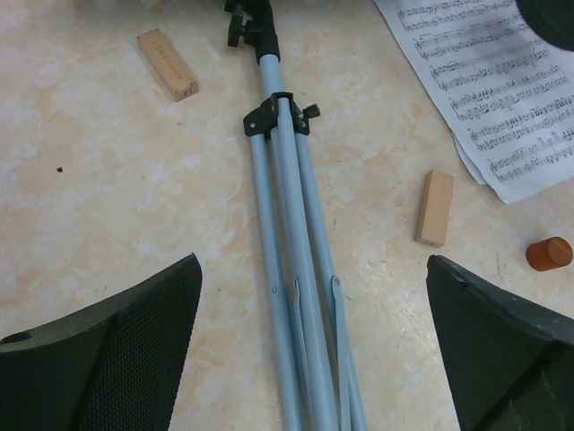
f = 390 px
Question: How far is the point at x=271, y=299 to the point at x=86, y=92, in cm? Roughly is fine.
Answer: It comes to 26 cm.

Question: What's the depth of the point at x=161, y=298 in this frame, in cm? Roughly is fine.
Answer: The depth is 11 cm.

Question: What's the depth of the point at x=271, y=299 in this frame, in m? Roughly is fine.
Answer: The camera is 0.32 m from the point at x=271, y=299.

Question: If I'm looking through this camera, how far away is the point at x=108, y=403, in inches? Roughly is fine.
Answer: About 3 in.

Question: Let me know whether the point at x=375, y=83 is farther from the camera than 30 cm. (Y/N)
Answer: Y

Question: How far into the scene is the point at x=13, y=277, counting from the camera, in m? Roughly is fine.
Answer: I'd say 0.32 m.

